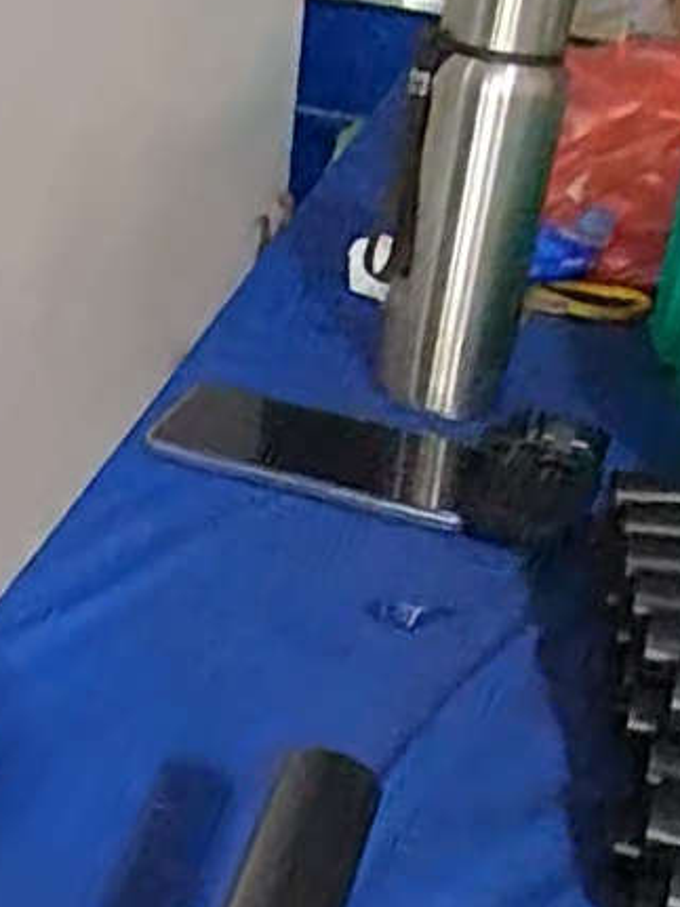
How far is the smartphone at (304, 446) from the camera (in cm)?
64.2
